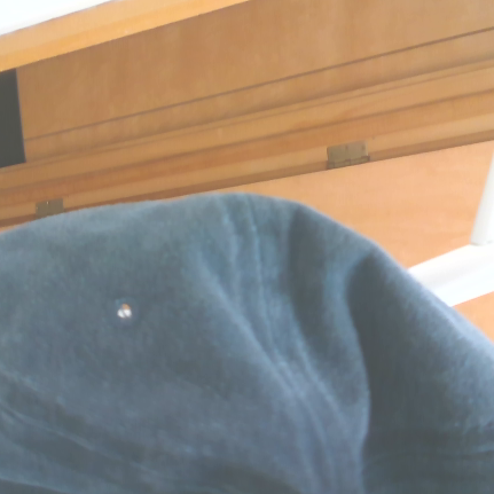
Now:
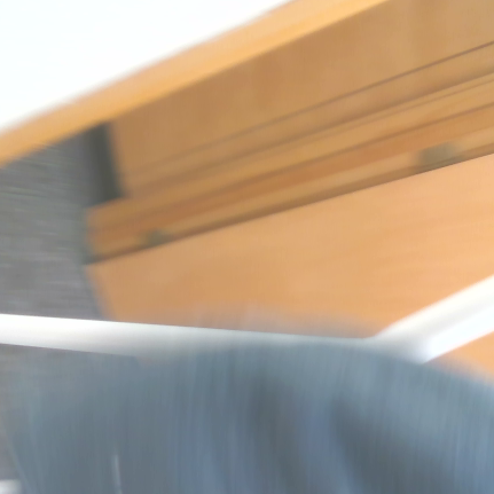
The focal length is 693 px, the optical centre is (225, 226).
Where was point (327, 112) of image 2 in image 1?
[246, 98]
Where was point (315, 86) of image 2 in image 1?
[237, 69]
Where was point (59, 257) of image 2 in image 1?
out of view
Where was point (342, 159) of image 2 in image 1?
[256, 147]
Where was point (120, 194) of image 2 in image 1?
[25, 160]
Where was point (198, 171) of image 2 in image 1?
[108, 143]
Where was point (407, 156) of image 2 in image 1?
[321, 150]
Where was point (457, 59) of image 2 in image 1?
[379, 58]
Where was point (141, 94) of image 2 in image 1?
[48, 45]
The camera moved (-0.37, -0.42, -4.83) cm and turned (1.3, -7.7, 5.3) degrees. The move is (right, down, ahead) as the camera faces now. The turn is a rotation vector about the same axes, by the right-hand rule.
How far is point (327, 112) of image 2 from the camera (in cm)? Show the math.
In image 1: (246, 98)
Lens distortion: small
Without the rotation = (246, 98) rotated by (-1.3, 7.7, -5.3) degrees = (328, 107)
Shift in y = 107 - 112 = -5 px, too small to triangulate
Depth by eye ≈ 161.5 cm
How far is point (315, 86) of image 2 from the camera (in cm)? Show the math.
In image 1: (237, 69)
Lens distortion: small
Without the rotation = (237, 69) rotated by (-1.3, 7.7, -5.3) degrees = (317, 79)
Shift in y = 79 - 86 = -7 px, too small to triangulate
Depth by eye ≈ 163.4 cm
